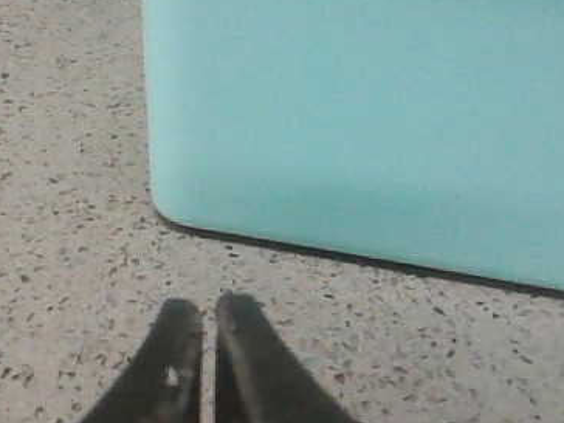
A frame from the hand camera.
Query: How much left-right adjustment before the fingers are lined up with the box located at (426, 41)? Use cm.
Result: 4.6 centimetres to the right
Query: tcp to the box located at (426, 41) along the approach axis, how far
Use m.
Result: about 0.059 metres
